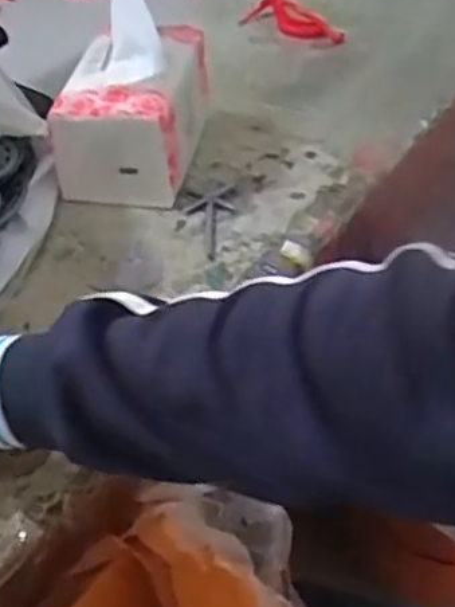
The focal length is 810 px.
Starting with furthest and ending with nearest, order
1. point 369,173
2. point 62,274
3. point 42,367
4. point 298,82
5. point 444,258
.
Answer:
1. point 298,82
2. point 369,173
3. point 62,274
4. point 42,367
5. point 444,258

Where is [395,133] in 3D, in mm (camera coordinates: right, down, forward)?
(139, -141, 695)

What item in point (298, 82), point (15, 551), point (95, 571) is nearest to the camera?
point (15, 551)

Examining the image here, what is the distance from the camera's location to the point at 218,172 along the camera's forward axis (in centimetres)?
65.7

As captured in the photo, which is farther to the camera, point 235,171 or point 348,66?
point 348,66

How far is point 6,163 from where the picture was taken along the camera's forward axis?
2.026 feet

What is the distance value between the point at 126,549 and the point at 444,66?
510mm

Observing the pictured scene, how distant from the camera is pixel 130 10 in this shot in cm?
58.0

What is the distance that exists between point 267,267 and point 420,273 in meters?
0.25

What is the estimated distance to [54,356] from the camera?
382mm

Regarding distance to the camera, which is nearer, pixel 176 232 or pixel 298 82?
pixel 176 232

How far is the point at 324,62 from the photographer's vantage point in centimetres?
75.2

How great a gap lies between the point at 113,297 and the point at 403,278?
146mm

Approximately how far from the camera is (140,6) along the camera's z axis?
0.57m

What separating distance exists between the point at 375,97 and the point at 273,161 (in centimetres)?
12.6

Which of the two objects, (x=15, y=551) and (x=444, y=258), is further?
(x=15, y=551)

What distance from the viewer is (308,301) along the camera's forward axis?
14.06 inches

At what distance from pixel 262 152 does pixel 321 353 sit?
36.3cm

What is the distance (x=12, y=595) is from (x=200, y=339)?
0.606 ft

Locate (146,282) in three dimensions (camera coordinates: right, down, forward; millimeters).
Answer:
(-57, -15, 566)

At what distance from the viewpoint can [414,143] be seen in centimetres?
69.2

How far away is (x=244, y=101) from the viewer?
28.15 inches

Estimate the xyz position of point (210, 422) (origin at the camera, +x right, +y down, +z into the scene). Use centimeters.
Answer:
(-0.8, 5.3, 36.0)
